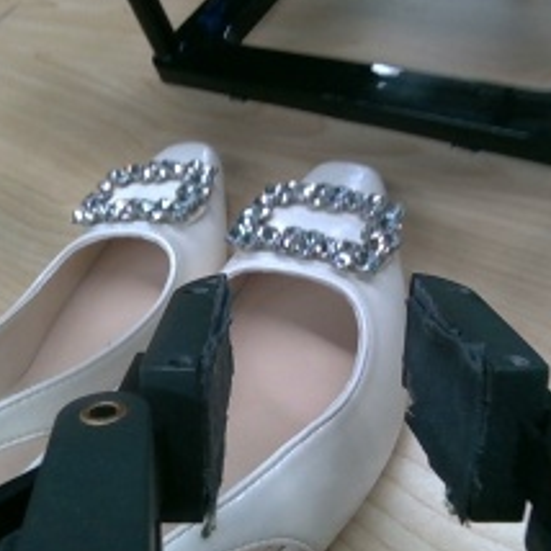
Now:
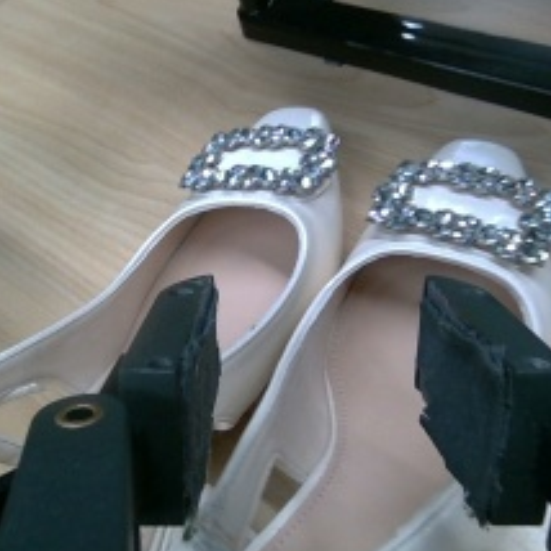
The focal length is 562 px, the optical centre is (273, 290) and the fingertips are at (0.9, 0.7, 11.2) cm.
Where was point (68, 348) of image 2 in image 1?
out of view
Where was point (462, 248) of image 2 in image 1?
[305, 261]
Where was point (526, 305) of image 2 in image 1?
[359, 310]
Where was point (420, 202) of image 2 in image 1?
[276, 221]
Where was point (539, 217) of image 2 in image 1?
[382, 229]
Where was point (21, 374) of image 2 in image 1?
out of view
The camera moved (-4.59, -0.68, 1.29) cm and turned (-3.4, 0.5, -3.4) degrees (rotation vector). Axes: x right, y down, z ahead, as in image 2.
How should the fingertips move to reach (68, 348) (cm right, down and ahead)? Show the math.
In image 1: out of view, so can't triangulate
Estimated depth ~ 17.3 cm
Right of the camera = (x - centre x) * depth / focal length = (68 - 273) * 17.3 / 562 = -6.3 cm
Down from the camera = (y - centre y) * depth / focal length = (348 - 290) * 17.3 / 562 = 1.8 cm
Offset = (right, down, depth) - fingertips = (-6.3, 1.8, 17.3) - (0.9, 0.7, 11.2) = (-7.2, 1.1, 6.1) cm
Between the fingers? no
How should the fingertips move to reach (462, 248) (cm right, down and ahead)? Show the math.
In image 1: (305, 261)
Lens distortion: small
Without the rotation = (305, 261) rotated by (3.4, -0.5, 3.4) degrees = (303, 229)
Parallax in x = 303 - 462 = -159 px
Pixels from centre = 303 - 273 = 30 px
Depth = (focal length * move right - pixels from centre * move ahead) / parallax = (562 * (-4.59) - 30 * 1.29) / (-159) = (-2579.58 - 38.7) / (-159) = -2618.28 / (-159) = 16.5 cm
Right of the camera = (x - centre x) * depth / focal length = (462 - 273) * 16.5 / 562 = 5.5 cm
Down from the camera = (y - centre y) * depth / focal length = (248 - 290) * 16.5 / 562 = -1.2 cm
Offset = (right, down, depth) - fingertips = (5.5, -1.2, 16.5) - (0.9, 0.7, 11.2) = (4.6, -1.9, 5.3) cm
Between the fingers? no
